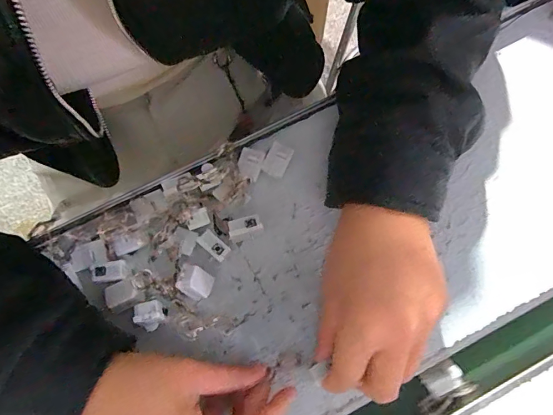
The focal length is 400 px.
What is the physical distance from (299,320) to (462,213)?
15.9 cm

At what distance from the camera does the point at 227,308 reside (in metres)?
0.31

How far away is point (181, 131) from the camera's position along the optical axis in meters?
0.43

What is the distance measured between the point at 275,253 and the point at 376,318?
0.12 m

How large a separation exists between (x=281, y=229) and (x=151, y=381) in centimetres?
14.5

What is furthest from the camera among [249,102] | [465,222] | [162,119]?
[249,102]

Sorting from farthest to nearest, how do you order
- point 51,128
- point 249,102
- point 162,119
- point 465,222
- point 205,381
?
point 249,102, point 162,119, point 465,222, point 51,128, point 205,381

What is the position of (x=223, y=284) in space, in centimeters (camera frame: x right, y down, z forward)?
(-4.1, 6.0, 31.3)

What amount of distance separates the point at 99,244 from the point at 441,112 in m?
0.26

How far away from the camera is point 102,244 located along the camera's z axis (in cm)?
31.2

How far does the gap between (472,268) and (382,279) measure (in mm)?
129

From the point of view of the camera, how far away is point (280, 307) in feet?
1.02

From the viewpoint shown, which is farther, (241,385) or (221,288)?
(221,288)

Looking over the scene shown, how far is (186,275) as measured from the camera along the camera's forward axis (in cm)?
29.3

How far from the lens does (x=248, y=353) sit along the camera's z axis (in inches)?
11.81

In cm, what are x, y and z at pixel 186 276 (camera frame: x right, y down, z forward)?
(-6.6, 5.0, 29.3)

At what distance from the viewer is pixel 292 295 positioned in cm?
31.2

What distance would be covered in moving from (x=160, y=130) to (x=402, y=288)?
0.29 m

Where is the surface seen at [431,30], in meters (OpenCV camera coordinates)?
(0.100, -0.114, 0.259)

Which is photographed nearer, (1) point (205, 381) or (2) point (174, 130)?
(1) point (205, 381)

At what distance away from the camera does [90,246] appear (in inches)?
12.18

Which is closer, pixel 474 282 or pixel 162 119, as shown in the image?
pixel 474 282

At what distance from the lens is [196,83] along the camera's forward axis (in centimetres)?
40.3
